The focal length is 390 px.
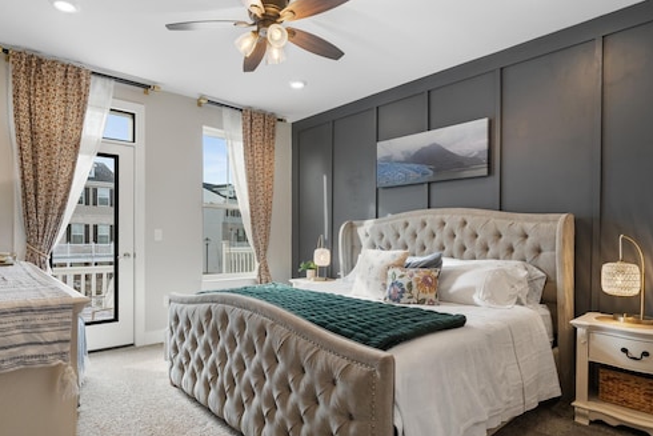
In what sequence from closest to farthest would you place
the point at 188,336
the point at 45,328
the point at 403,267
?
the point at 45,328 → the point at 188,336 → the point at 403,267

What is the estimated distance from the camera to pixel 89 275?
3.69 m

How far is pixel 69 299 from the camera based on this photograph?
42.1 inches

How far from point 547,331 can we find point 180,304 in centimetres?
260

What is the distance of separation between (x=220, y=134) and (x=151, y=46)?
1615 mm

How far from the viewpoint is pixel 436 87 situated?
395 centimetres

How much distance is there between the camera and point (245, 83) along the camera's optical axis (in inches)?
160

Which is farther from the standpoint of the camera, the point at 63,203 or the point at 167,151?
the point at 167,151

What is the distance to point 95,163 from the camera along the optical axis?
148 inches

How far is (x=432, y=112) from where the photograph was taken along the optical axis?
157 inches

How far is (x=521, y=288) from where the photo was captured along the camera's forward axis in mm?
2882

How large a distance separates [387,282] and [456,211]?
1.04 meters

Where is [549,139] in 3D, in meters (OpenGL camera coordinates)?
(1.74, 0.61, -3.29)

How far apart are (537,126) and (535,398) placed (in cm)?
210

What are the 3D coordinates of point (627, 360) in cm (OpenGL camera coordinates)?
(179, -86, -245)

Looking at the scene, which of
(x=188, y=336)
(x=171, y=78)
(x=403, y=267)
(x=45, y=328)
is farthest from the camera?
(x=171, y=78)

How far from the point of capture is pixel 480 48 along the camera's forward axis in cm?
349

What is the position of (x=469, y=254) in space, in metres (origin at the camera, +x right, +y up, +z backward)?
(1.22, -0.32, -3.46)

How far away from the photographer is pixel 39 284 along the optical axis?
1330 mm

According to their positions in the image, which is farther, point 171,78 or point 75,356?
point 171,78

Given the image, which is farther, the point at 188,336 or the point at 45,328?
the point at 188,336

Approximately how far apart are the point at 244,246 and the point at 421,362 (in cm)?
374

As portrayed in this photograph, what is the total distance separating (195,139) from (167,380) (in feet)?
8.75
